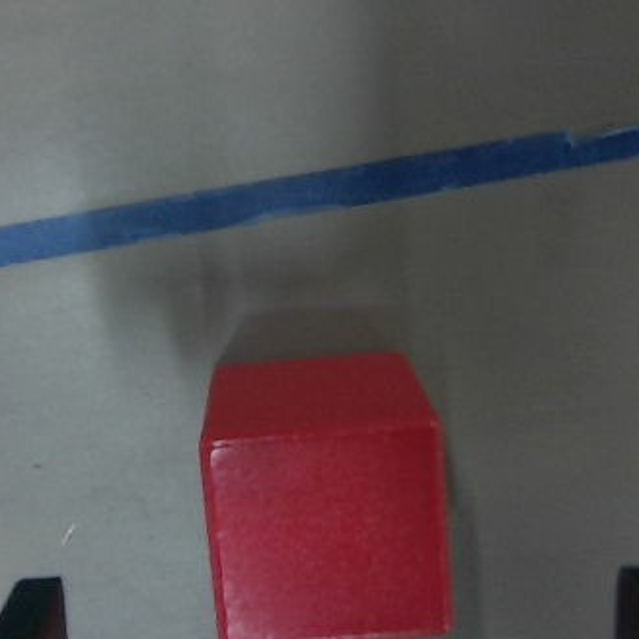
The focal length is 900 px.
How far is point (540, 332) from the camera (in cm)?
20.9
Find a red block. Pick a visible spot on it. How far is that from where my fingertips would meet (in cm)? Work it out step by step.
Where the fingertips would meet: pixel (334, 591), depth ~ 16.0 cm
Red block: pixel (322, 454), depth ~ 16.1 cm
Forward = object depth - fingertip depth = 16.1 - 16.0 = 0.1 cm
Right of the fingertips ~ -0.2 cm
Down from the fingertips ~ -2.4 cm
Total distance = sqrt(forward**2 + right**2 + down**2) = sqrt(0.1**2 + (-0.2)**2 + (-2.4)**2) = 2.4 cm
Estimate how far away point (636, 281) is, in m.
0.207
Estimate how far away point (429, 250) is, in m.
0.205
